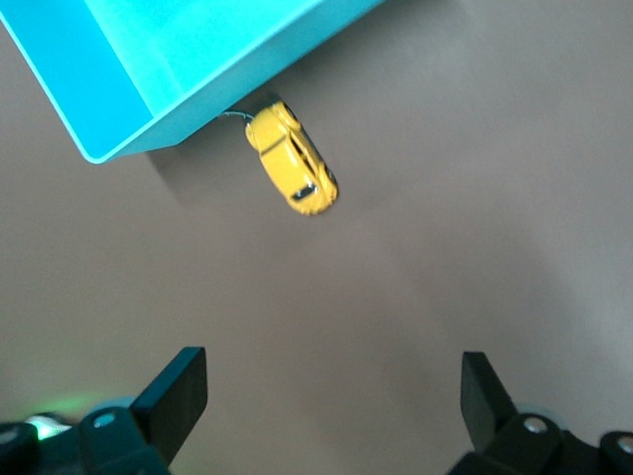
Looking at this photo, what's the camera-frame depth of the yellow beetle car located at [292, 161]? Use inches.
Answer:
15.4 in
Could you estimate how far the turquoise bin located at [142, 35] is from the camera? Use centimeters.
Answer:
43.5 cm
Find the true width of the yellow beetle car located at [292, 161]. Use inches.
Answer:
1.9 in
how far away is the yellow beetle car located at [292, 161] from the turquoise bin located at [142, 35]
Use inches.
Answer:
8.3 in
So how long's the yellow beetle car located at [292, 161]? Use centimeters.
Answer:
10.9 cm
